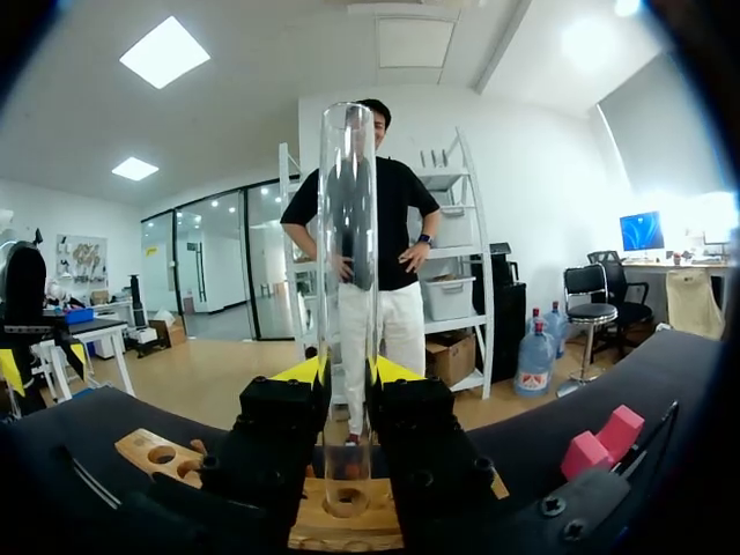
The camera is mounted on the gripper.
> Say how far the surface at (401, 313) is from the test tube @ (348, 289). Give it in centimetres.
About 90.7 cm
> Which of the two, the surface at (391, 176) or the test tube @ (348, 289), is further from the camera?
The surface at (391, 176)
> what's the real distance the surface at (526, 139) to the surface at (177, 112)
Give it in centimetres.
About 342.9 cm
